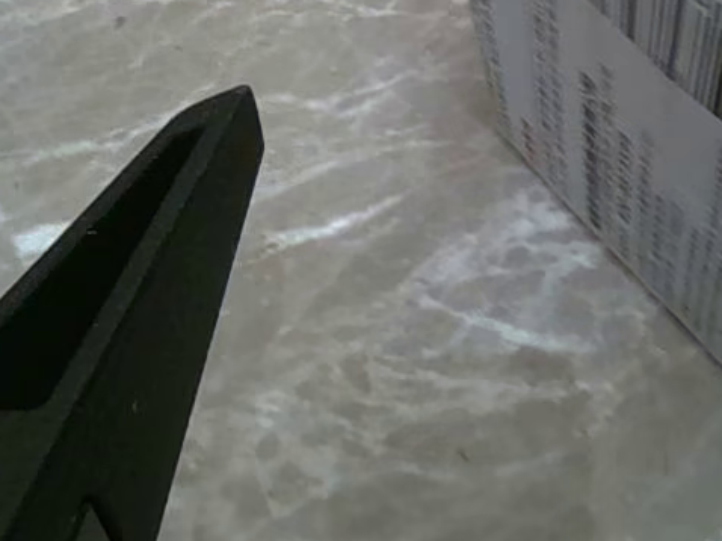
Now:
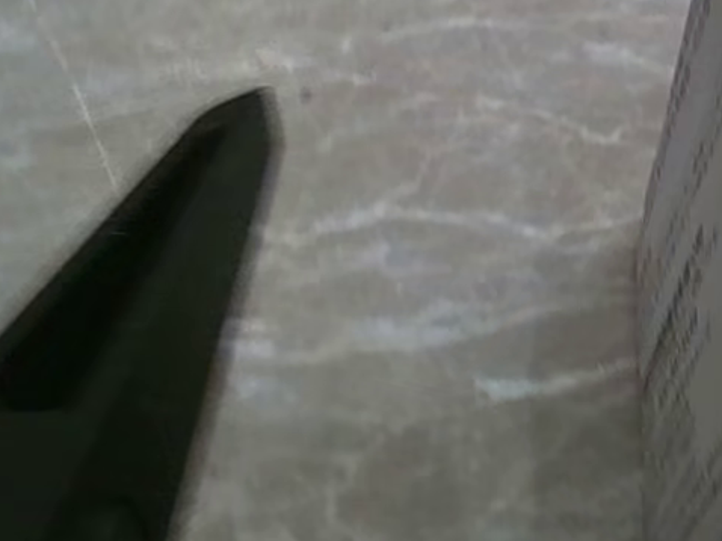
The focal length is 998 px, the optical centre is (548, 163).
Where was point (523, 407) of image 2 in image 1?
[305, 250]
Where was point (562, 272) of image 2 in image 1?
[340, 134]
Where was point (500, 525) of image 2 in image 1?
[286, 344]
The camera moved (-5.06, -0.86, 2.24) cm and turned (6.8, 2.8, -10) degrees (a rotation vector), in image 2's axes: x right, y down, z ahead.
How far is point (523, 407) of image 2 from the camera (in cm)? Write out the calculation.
Match in image 1: (305, 250)
Lens distortion: small
Corrected for the turn = (305, 250) rotated by (-6.8, -2.8, 10) degrees = (226, 323)
Parallax in x = 226 - 523 = -297 px
Pixels from centre = 226 - 548 = -322 px
Depth = (focal length * move right - pixels from centre * move ahead) / parallax = (998 * (-5.06) - (-322) * 2.24) / (-297) = (-5049.88 - (-721.28)) / (-297) = -4328.6 / (-297) = 14.6 cm
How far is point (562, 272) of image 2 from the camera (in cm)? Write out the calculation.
Match in image 1: (340, 134)
Lens distortion: small
Corrected for the turn = (340, 134) rotated by (-6.8, -2.8, 10) degrees = (286, 212)
Parallax in x = 286 - 562 = -276 px
Pixels from centre = 286 - 548 = -262 px
Depth = (focal length * move right - pixels from centre * move ahead) / parallax = (998 * (-5.06) - (-262) * 2.24) / (-276) = (-5049.88 - (-586.88)) / (-276) = -4463 / (-276) = 16.2 cm
